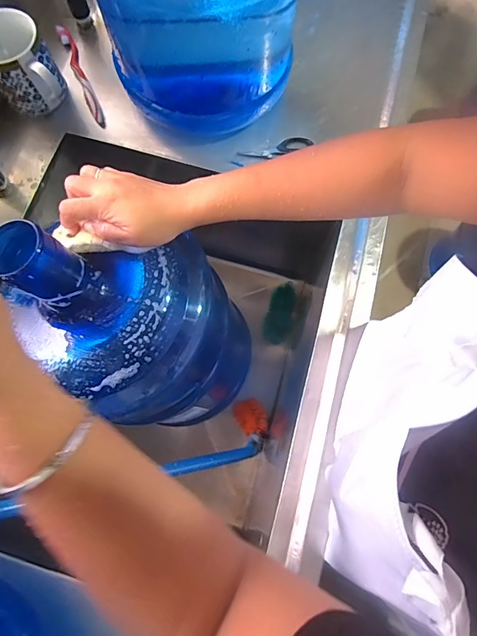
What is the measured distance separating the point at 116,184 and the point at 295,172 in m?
0.176

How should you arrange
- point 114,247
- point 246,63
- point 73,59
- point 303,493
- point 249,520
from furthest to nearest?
point 249,520
point 73,59
point 246,63
point 303,493
point 114,247

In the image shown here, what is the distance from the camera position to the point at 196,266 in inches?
17.32

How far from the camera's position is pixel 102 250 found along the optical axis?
405 mm

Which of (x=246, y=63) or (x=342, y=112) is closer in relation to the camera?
(x=246, y=63)

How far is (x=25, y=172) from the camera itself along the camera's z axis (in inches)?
21.66

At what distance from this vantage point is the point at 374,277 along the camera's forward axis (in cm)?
52.2

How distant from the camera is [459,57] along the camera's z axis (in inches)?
65.29

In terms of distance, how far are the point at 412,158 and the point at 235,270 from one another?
59.1 centimetres

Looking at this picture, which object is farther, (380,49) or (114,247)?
(380,49)

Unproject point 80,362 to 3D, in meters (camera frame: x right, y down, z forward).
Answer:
(-0.153, 0.042, 0.390)

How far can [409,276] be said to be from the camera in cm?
140.3

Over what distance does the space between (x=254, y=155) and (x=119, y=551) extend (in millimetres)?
507

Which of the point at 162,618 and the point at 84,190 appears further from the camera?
the point at 84,190

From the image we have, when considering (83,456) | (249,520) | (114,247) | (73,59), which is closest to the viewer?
(83,456)

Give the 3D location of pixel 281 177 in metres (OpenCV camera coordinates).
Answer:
(0.041, -0.134, 0.366)

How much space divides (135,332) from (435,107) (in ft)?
5.701

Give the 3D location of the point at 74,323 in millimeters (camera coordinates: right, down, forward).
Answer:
(-160, 4, 391)

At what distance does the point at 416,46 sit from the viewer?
58.9 centimetres

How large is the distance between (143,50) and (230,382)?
0.538 metres

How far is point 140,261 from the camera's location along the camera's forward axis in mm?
409

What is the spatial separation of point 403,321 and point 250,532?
0.615 meters

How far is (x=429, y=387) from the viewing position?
0.839ft
